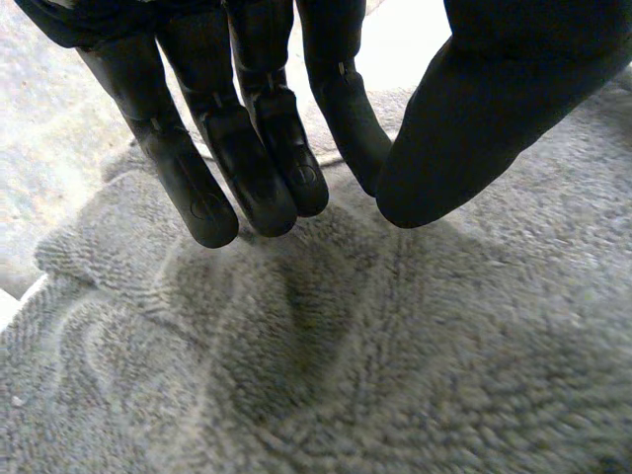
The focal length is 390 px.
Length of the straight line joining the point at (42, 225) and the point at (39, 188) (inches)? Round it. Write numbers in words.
Two inches.

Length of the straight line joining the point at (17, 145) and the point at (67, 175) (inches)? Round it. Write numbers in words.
Two inches.

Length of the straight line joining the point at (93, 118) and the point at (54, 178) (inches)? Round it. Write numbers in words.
Three inches.

